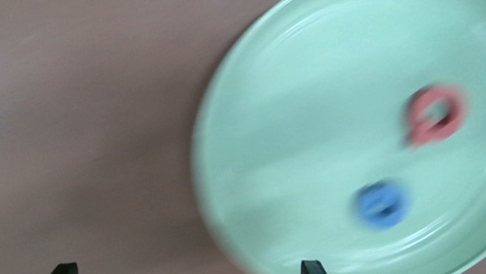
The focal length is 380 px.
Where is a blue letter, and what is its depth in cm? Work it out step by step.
Pixel: (381, 203)
Edges: (355, 214), (408, 197)
Span in the image = √((408 − 355)² + (214 − 197)²) = 56 px
Real span ≈ 3.4 cm
Depth = focal length × real span ÷ span in the image = 380 × 3.4 ÷ 56 = 23.1 cm
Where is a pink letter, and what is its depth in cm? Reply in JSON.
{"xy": [434, 114], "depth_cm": 21.9}
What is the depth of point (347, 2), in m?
0.199
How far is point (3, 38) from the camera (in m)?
0.211
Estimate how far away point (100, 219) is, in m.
0.245
